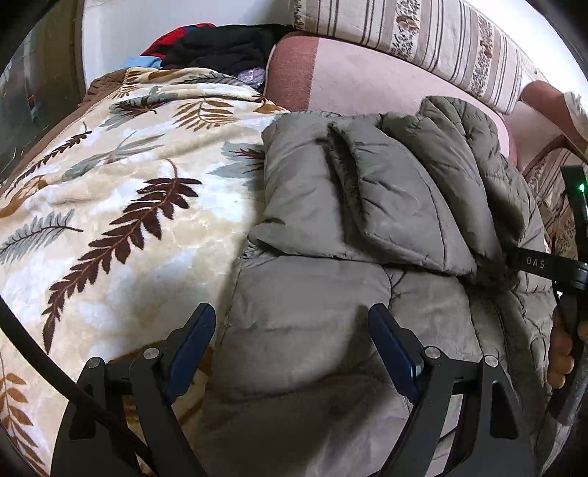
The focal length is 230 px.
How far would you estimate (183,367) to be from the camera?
0.066 m

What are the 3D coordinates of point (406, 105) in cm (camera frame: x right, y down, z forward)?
(25.5, -31.5, 39.0)

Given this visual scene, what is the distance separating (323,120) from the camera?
0.733ft

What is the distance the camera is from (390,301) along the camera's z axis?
134mm

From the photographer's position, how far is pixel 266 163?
190 millimetres

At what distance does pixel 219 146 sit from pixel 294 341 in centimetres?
25.9

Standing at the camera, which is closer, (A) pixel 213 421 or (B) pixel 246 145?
(A) pixel 213 421

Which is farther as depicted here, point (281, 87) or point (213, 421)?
point (281, 87)

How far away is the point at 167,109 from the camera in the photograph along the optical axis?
0.309 meters

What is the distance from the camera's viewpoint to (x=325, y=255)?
143 millimetres

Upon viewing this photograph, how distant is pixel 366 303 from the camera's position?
128 millimetres

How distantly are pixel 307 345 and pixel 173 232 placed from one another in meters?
0.138

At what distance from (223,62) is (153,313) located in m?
0.565

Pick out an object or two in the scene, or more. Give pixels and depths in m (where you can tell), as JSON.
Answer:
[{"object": "pink sofa seat", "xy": [367, 73], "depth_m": 0.364}, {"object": "striped cushion", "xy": [423, 33]}, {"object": "leaf-patterned blanket", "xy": [110, 183], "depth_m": 0.175}, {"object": "grey-green padded jacket", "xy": [330, 293], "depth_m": 0.127}]

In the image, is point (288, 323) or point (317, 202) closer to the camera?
point (288, 323)

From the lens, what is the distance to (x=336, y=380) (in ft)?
0.314

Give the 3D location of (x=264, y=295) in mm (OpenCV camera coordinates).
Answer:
(-15, 27, 118)

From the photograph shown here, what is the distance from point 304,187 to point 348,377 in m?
0.125
